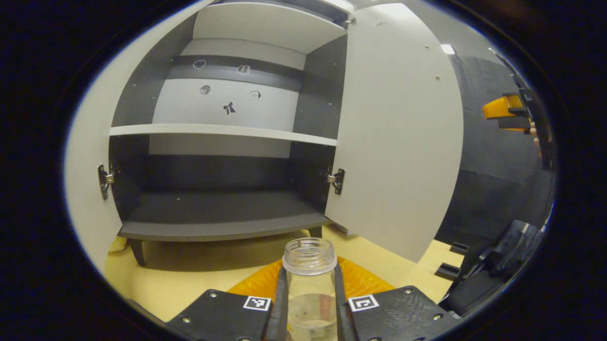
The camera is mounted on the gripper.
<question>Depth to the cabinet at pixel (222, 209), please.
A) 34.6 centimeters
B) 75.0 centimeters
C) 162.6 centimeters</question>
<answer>A)</answer>
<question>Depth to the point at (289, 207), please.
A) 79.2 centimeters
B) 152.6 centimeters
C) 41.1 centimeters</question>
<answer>C)</answer>
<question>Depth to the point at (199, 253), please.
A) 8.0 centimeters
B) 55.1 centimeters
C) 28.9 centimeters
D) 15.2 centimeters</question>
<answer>C)</answer>
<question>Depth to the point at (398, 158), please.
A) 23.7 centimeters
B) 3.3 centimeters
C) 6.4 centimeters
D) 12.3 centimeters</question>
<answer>A)</answer>
